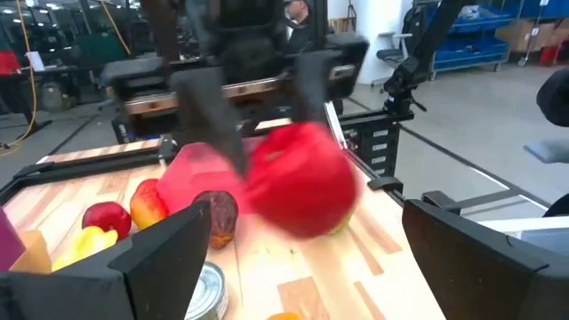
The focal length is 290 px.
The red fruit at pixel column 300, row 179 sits 0.030 m from the gripper's fingertips.
